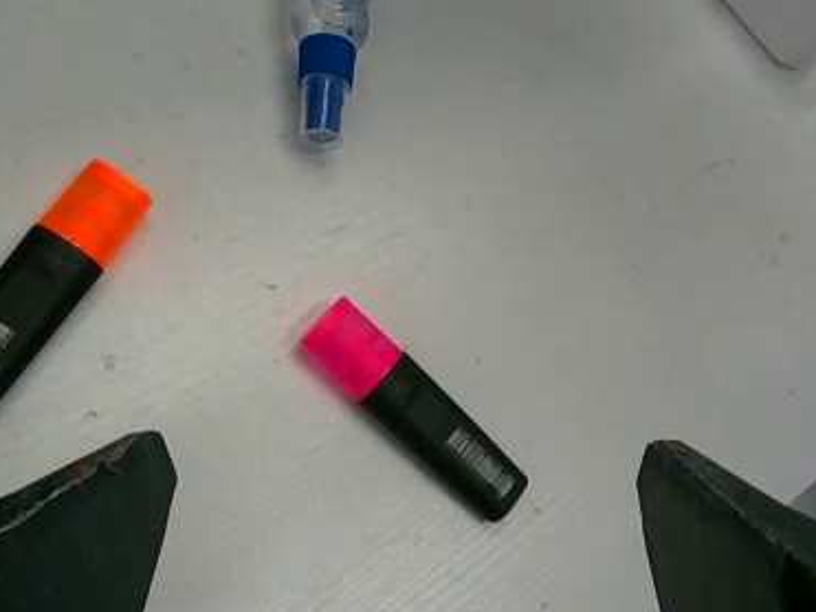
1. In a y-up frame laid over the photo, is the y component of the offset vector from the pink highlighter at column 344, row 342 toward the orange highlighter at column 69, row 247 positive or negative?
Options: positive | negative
positive
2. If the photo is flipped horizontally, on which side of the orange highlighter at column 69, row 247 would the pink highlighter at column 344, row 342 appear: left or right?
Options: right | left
left
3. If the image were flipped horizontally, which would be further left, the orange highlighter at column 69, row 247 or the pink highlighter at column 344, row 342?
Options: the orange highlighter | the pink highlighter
the pink highlighter
